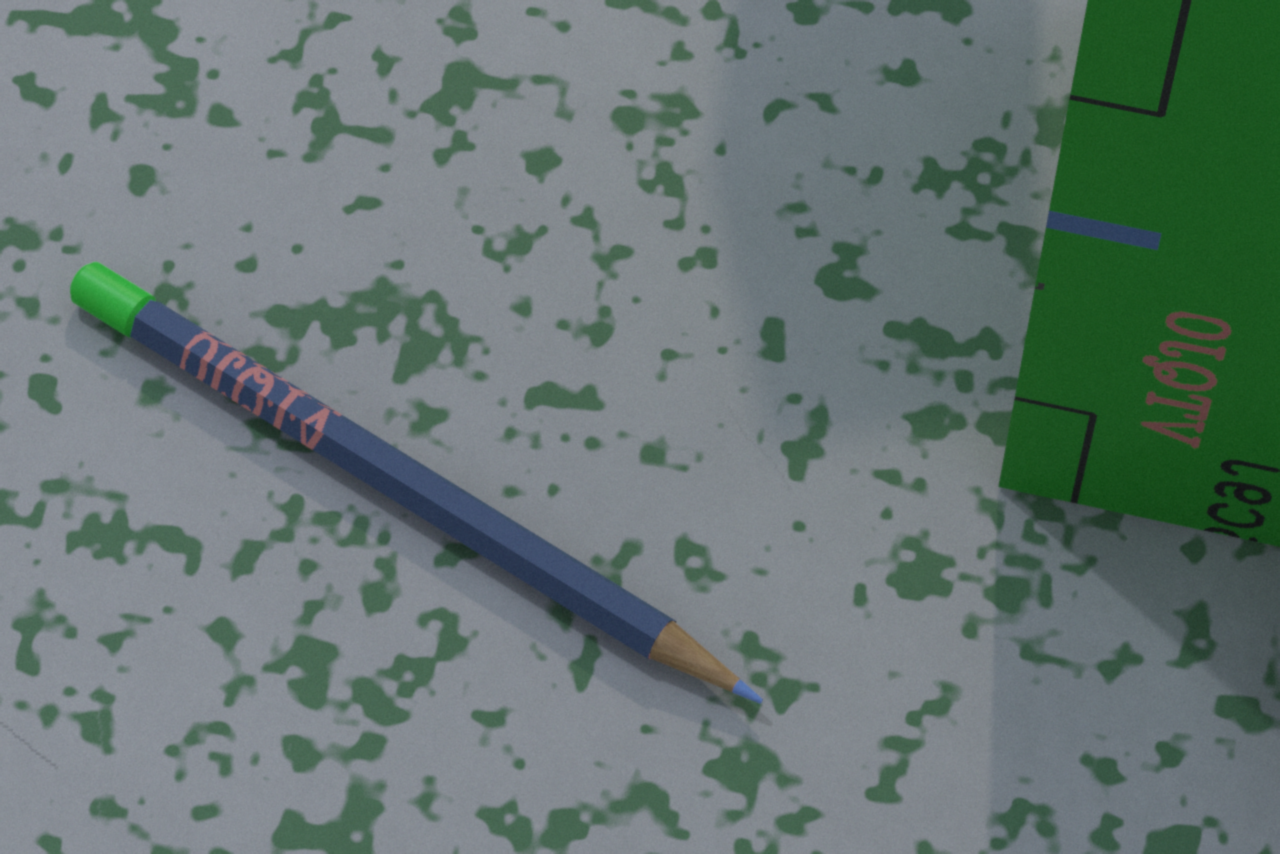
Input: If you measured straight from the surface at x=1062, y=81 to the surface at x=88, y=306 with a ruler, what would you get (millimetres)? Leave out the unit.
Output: 169
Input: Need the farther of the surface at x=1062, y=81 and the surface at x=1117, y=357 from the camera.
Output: surface at x=1062, y=81
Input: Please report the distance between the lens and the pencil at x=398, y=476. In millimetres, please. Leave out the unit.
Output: 527
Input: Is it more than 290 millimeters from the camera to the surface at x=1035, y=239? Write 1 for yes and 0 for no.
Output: 1
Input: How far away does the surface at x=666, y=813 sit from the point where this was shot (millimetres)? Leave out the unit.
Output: 506
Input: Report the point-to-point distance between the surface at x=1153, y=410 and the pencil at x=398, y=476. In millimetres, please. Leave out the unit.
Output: 118
